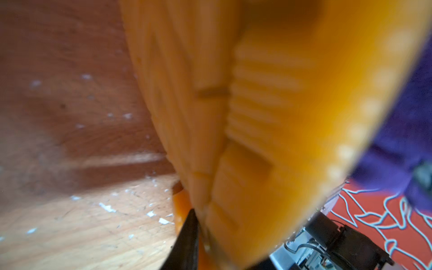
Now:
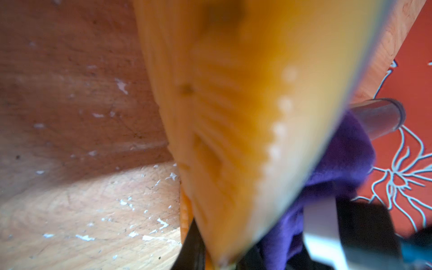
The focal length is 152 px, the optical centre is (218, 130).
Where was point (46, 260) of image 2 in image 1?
[69, 225]
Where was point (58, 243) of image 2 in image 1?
[82, 209]
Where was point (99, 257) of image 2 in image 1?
[117, 233]
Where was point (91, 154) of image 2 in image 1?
[127, 116]
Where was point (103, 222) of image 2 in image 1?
[126, 194]
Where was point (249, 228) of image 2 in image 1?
moved
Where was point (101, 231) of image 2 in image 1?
[123, 204]
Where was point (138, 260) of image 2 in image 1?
[151, 245]
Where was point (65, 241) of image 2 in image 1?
[88, 208]
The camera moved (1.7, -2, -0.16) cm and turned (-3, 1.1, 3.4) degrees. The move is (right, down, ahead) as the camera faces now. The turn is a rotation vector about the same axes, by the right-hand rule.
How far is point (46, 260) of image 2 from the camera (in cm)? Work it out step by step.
Same point in image 1: (69, 225)
Lens distortion: small, but non-square pixels can throw off triangulation
Estimated depth ~ 8.8 cm
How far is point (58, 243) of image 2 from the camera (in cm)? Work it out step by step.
Same point in image 1: (82, 209)
Lens distortion: small, but non-square pixels can throw off triangulation
Estimated depth ~ 8.9 cm
